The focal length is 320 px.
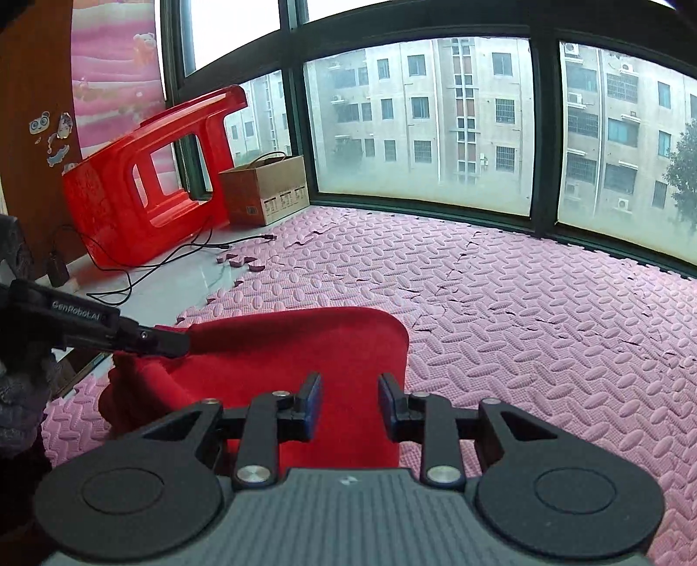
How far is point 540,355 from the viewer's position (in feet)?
0.885

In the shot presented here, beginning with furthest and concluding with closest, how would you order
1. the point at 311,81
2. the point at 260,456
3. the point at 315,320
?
the point at 311,81 → the point at 315,320 → the point at 260,456

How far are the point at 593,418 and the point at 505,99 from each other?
0.569 m

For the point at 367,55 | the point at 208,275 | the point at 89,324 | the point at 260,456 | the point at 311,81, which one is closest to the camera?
the point at 260,456

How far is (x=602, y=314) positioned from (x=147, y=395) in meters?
0.467

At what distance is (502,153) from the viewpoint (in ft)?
1.785

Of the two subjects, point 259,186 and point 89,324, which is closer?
point 89,324

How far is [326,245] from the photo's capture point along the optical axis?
551 mm

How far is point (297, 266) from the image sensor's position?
1.605ft

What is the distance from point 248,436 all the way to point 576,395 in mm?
271

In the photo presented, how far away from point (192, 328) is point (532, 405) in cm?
28.3

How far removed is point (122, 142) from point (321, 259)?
50.8cm

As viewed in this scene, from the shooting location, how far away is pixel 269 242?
588 millimetres

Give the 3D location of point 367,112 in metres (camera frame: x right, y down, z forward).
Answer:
(0.045, -0.440, 0.664)

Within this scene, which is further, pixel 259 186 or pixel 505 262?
pixel 259 186

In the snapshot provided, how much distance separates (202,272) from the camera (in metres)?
0.536

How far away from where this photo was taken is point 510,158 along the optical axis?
538 mm

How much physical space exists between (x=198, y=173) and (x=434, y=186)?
3.097 ft

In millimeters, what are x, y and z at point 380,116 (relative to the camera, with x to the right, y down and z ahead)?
(74, -423, 651)

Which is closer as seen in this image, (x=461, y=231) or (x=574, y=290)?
(x=574, y=290)

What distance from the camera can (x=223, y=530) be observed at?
0.041m

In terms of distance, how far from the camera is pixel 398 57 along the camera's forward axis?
54.5 centimetres

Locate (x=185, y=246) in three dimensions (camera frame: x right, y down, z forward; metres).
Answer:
(-0.376, -0.129, 0.680)
